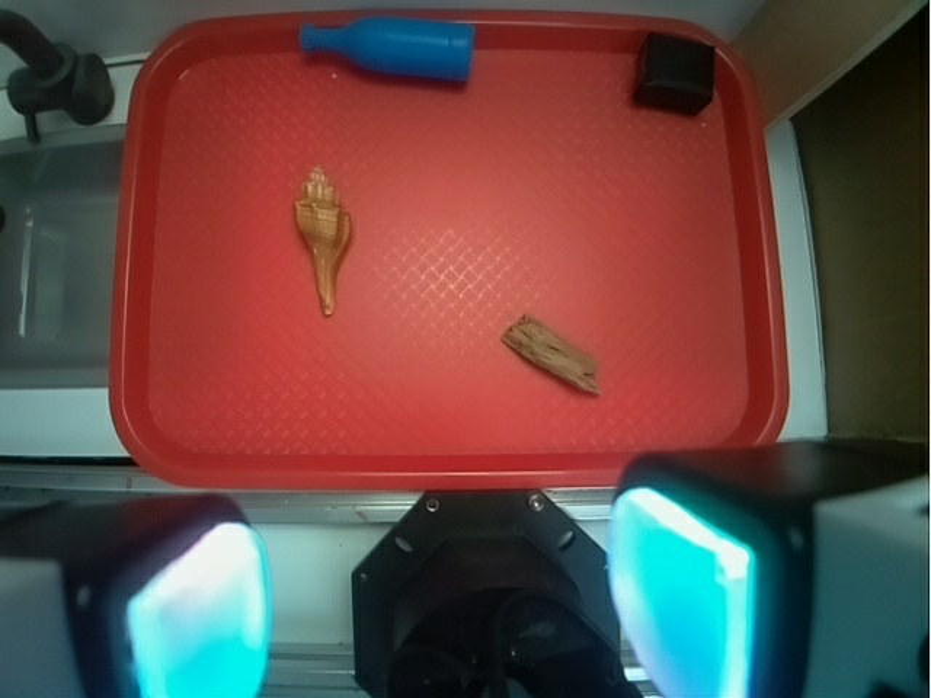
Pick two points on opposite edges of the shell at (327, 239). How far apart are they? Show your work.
True size: about 2.8 cm
Edge pixels: (307, 245), (350, 233)
Apparent size = sqrt((350 - 307)^2 + (245 - 233)^2) = 45 px
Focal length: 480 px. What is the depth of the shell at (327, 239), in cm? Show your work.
Depth = focal length * true size / apparent size = 480 * 2.8 / 45 = 29.9 cm
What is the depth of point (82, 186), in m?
0.321
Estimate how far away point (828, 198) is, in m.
0.314
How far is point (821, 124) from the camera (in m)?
0.312
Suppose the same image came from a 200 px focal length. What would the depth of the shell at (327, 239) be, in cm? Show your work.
Depth = focal length * true size / apparent size = 200 * 2.8 / 45 = 12.4 cm
